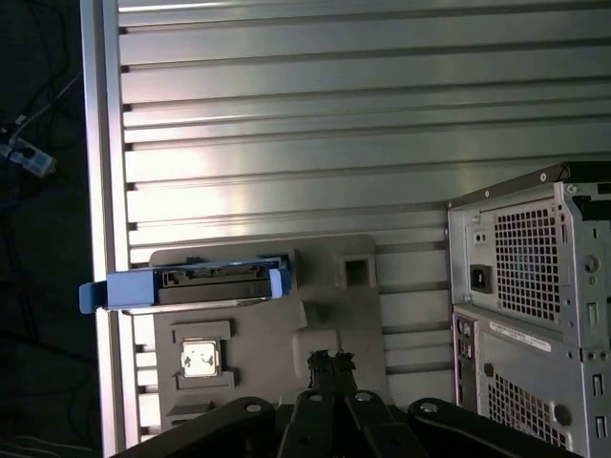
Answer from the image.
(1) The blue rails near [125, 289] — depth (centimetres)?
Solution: Its depth is about 21.0 centimetres.
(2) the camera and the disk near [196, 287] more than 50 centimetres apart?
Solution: No.
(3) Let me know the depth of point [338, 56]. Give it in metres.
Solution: The depth is 0.379 metres.
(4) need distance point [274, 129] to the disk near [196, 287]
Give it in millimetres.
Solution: I'd say 211 millimetres.
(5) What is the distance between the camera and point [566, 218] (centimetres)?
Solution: Roughly 20.7 centimetres from the viewpoint.
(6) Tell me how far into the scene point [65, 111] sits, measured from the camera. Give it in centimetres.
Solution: It's 116.8 centimetres away.
